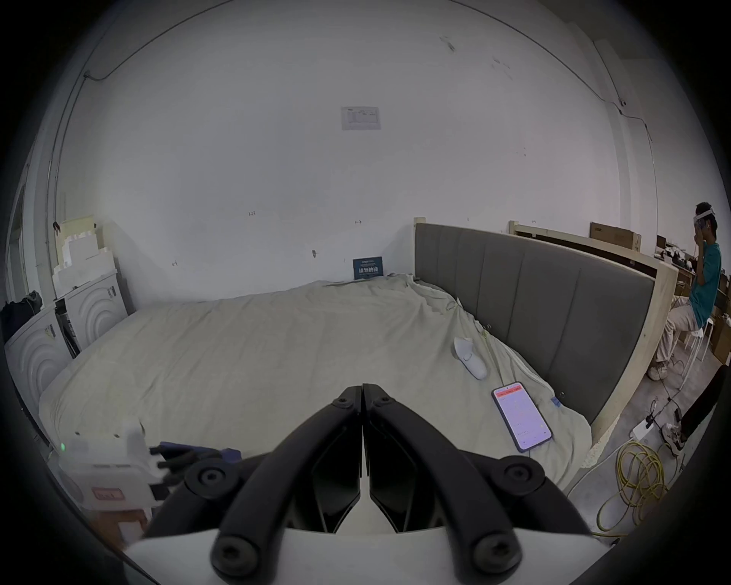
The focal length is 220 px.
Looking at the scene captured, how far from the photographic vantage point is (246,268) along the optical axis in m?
1.179

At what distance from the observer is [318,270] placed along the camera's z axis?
126.6cm

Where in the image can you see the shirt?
(232, 456)

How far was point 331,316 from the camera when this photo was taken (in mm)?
810

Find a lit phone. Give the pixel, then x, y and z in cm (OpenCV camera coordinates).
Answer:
(520, 419), at (31.0, 25.4, 31.1)

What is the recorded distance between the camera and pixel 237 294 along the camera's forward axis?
4.003 ft

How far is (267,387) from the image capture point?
473mm

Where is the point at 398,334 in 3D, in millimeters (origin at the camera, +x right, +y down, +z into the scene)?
(101, 126, 653)

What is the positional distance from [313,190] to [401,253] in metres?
0.647

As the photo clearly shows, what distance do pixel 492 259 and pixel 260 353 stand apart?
29.46 inches

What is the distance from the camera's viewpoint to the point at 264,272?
1.209 meters

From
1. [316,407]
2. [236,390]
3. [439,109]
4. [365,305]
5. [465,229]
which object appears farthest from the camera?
[439,109]

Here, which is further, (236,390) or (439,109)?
(439,109)

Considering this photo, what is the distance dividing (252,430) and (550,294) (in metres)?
0.696

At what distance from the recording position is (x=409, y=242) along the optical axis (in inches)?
51.33

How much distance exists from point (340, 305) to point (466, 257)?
53.2 centimetres

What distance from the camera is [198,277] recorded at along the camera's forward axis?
1.133 m

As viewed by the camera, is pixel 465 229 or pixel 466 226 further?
pixel 466 226

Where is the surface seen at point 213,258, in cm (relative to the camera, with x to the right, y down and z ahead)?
(-94.4, -21.6, 111.8)
